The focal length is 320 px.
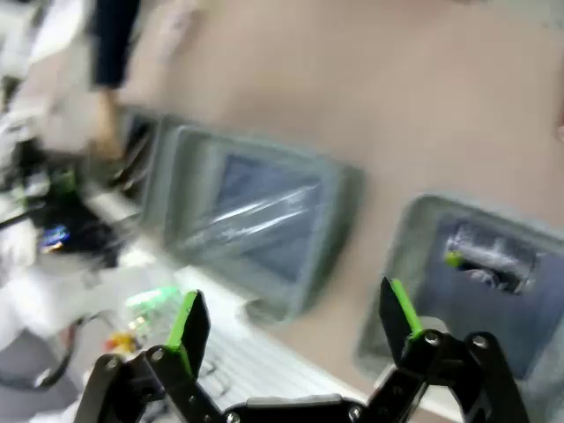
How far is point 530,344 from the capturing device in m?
0.302

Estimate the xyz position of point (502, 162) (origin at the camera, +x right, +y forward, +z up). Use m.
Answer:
(0.279, 0.337, 0.071)

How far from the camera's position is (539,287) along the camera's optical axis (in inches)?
11.92

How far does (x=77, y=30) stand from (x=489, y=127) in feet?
6.057

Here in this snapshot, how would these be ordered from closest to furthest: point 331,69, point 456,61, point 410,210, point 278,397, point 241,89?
point 410,210 < point 456,61 < point 331,69 < point 241,89 < point 278,397

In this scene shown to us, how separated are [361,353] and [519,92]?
39.7 centimetres

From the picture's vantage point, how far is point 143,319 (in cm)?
80.6

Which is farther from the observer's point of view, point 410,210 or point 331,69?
point 331,69

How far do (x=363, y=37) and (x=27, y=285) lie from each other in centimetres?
83.6

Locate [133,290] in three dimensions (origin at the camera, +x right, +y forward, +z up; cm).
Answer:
(-39.9, 78.6, -19.2)

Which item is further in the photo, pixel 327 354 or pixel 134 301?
pixel 134 301

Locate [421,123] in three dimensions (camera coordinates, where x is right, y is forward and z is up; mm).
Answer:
(188, 395, 128)

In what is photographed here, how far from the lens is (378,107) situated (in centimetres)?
42.7

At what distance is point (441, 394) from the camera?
30.8 centimetres

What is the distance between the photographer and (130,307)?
78.3 centimetres

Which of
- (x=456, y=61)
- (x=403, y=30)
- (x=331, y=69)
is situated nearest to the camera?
(x=456, y=61)

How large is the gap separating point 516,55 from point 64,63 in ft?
5.926

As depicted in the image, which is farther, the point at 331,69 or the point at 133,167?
the point at 133,167

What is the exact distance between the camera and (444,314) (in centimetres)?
36.7

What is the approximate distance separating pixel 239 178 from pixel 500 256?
0.417 m

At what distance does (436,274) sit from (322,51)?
0.383m

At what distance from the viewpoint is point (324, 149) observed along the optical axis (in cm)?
46.9

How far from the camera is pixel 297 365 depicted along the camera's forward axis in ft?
2.056
